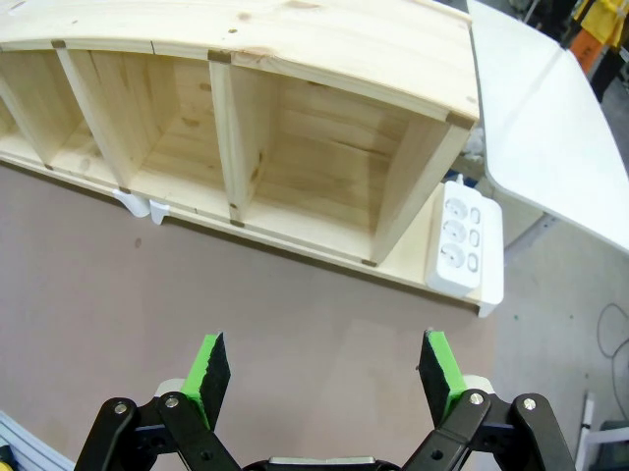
Pixel (232, 400) lies at a distance from the power strip at (463, 241) of about 15.3 inches.
The photo places the power strip at (463, 241) at a depth of 19.1 inches.
The direct distance between pixel (229, 435) and pixel (64, 212) works out to 18.1 inches.
From where the picture was taken, pixel (229, 435) is about 16.2 inches away.
Of pixel (491, 113) and pixel (57, 125), the more distant from the viewpoint is pixel (491, 113).
As for pixel (499, 212) and pixel (232, 400), the farther away is pixel (499, 212).
